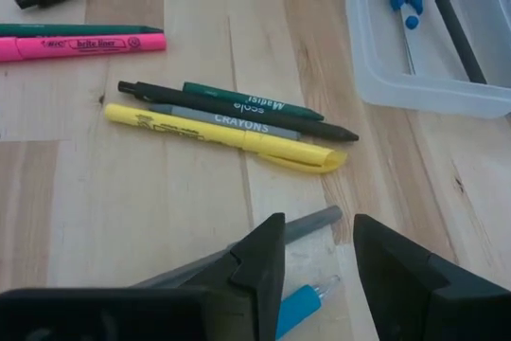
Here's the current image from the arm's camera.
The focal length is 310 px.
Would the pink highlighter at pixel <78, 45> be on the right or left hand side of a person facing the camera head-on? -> right
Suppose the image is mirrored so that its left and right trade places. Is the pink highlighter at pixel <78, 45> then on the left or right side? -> right
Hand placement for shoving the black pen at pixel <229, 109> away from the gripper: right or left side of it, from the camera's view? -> right
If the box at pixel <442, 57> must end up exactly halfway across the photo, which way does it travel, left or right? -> left
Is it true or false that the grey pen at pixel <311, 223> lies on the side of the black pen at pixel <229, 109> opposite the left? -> true
